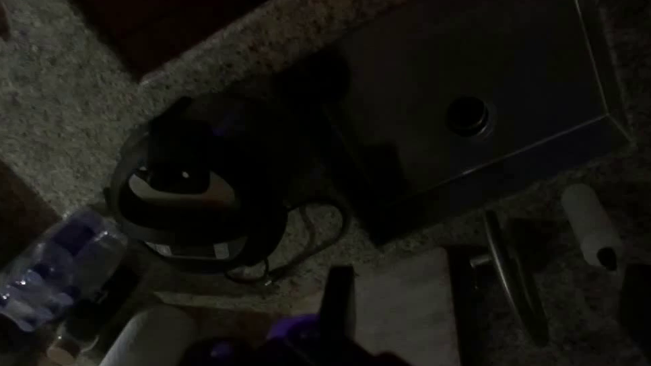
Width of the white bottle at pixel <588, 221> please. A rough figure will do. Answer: 6 centimetres
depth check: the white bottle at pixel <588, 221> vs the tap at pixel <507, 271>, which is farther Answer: the white bottle
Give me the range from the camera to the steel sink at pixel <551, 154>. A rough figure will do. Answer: 98 centimetres
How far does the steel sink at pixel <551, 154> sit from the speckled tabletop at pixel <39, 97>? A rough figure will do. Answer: 94 centimetres
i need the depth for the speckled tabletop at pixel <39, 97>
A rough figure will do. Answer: 86 centimetres
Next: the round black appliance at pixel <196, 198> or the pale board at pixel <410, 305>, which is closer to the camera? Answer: the round black appliance
